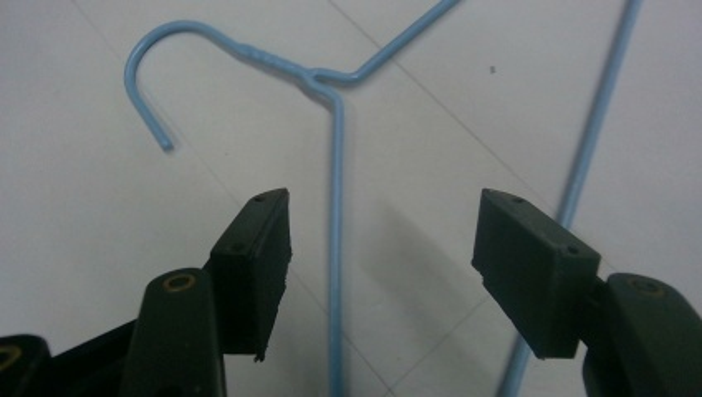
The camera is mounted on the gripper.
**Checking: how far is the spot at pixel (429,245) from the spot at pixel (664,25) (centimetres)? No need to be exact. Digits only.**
14

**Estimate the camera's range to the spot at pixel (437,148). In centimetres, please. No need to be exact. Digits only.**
15

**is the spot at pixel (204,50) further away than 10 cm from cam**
yes

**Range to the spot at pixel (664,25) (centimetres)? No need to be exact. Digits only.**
16

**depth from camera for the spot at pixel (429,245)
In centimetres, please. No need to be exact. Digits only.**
14

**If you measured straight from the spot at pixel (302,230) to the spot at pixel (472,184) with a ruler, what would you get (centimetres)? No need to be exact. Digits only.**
7

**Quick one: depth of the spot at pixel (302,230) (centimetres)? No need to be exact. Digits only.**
14

